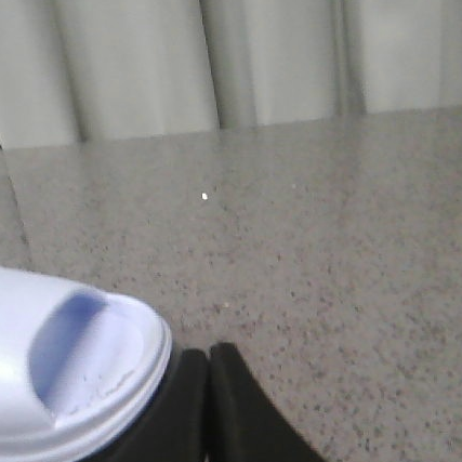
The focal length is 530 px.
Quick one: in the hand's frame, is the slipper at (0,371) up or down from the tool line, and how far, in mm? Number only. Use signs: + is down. 42
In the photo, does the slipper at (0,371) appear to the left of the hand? yep
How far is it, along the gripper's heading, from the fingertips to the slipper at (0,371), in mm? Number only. 68
